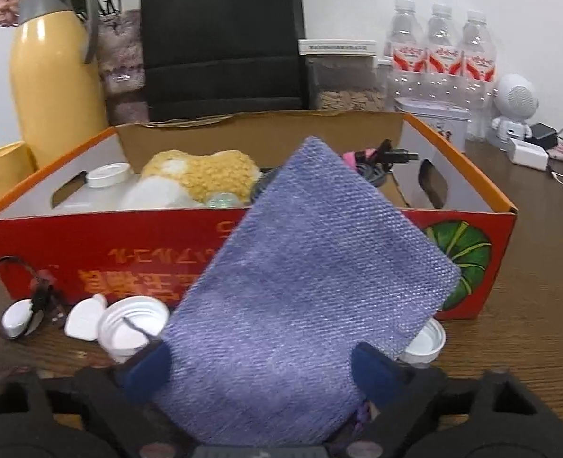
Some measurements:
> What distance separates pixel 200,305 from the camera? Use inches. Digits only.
4.7
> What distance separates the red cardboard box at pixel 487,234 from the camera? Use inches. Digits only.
5.9
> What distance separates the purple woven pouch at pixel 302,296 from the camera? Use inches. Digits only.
4.8
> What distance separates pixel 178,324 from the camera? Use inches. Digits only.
4.7
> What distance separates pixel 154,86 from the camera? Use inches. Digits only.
19.3
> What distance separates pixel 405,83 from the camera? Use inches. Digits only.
18.2
